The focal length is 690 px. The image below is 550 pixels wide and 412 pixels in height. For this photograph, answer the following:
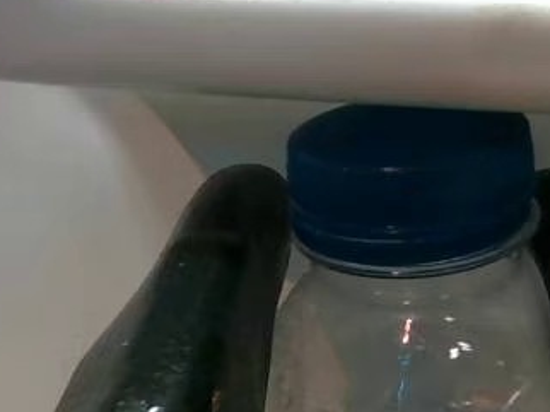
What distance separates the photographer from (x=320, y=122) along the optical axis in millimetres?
82

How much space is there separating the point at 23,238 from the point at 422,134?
7.4 cm

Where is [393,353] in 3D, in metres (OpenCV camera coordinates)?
(0.015, 0.018, 0.083)

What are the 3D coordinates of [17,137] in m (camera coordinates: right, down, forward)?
(-0.040, -0.011, 0.114)

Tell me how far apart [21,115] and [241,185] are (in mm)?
44

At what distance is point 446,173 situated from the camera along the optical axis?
0.235ft

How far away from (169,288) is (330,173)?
0.021 meters

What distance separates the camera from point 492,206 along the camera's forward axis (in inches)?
2.91

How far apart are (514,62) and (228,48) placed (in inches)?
0.91

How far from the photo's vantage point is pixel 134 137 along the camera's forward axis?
0.367 ft

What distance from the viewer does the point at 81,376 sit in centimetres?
6.4

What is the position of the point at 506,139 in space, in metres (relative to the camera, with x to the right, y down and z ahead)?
(0.026, -0.007, 0.075)

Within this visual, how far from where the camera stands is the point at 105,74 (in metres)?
0.060

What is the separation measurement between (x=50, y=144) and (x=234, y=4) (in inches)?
2.66

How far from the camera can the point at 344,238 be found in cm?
7.7

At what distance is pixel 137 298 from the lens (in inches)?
2.73

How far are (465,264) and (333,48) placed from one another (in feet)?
0.111

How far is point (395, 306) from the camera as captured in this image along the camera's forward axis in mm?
81
